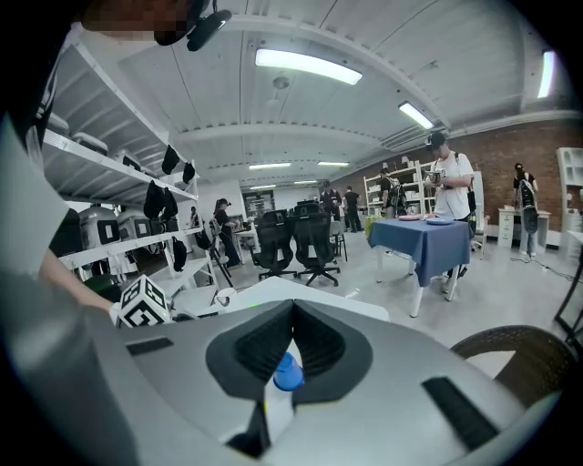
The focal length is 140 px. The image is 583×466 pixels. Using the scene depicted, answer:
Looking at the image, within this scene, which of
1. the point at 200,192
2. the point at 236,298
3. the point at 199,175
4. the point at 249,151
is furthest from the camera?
the point at 200,192

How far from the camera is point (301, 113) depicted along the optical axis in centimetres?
214.6

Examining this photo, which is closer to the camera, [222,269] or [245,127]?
[222,269]

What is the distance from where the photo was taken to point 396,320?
92.3cm

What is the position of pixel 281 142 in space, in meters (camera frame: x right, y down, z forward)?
(-0.368, -2.355, 3.174)

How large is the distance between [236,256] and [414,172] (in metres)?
5.251

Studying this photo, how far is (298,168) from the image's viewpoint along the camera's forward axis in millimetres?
5063

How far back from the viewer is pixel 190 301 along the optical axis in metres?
1.360

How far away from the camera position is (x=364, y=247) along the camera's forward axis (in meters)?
3.075

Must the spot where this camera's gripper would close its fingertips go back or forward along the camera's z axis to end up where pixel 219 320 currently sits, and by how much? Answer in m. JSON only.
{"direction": "back", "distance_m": 0.037}

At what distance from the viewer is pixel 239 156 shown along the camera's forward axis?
3488mm

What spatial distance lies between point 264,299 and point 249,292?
12.1cm

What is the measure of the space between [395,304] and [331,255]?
89.9 cm

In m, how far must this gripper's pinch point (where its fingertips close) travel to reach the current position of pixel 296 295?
0.523

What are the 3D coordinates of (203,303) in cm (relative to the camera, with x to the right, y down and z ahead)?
(-107.2, 82.6, 132.9)

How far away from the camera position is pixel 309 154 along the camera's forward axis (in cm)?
417.5

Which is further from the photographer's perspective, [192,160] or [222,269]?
[222,269]

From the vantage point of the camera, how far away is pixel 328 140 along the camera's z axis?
3.310 m

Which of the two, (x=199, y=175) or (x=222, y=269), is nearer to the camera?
(x=222, y=269)

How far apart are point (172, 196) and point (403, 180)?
5.084 metres

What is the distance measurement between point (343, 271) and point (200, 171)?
16.115 feet

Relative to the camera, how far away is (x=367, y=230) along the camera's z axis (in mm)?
3435

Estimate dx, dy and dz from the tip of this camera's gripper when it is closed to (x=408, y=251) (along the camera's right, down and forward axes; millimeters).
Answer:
(890, 92, 782)

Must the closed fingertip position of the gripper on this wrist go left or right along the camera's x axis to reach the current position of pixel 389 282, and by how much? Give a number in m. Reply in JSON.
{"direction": "right", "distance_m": 1.221}

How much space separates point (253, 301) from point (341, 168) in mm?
6190

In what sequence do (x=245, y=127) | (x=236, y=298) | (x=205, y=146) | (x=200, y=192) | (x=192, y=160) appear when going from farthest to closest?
1. (x=200, y=192)
2. (x=205, y=146)
3. (x=245, y=127)
4. (x=192, y=160)
5. (x=236, y=298)

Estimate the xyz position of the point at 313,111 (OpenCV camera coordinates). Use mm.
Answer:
(356, -2337, 2114)
